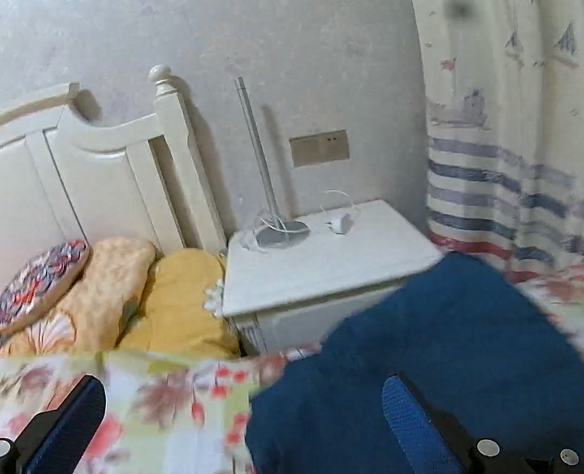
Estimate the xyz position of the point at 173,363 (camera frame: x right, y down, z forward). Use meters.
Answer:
(-0.142, 0.152, 0.364)

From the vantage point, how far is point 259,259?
87.0 cm

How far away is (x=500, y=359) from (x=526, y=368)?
0.78 inches

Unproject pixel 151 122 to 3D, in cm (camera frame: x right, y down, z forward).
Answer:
(-37.8, -33.3, 83.7)

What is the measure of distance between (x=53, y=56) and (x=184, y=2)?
0.433 meters

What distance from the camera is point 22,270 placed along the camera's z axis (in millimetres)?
785

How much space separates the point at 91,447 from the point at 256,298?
493 millimetres

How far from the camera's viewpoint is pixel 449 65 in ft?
2.116

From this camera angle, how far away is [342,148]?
998 millimetres

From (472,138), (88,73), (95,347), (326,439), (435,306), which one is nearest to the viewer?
(326,439)

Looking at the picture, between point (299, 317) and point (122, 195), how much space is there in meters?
0.645

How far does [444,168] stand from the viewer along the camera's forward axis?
755 millimetres

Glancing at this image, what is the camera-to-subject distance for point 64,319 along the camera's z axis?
0.622 metres

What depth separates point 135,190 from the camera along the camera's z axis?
91.7 cm

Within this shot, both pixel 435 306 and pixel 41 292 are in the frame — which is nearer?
pixel 435 306

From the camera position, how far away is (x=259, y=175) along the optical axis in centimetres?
99.6

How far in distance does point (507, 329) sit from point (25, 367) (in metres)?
0.516

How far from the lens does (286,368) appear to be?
0.198 metres

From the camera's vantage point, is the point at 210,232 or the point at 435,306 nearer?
the point at 435,306

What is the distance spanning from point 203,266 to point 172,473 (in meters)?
0.688

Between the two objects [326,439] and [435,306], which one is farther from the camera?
[435,306]

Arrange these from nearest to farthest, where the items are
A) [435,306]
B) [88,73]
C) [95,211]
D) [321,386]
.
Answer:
[321,386], [435,306], [88,73], [95,211]

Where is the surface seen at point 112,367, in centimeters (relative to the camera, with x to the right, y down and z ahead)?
(-22.6, 16.1, 35.3)
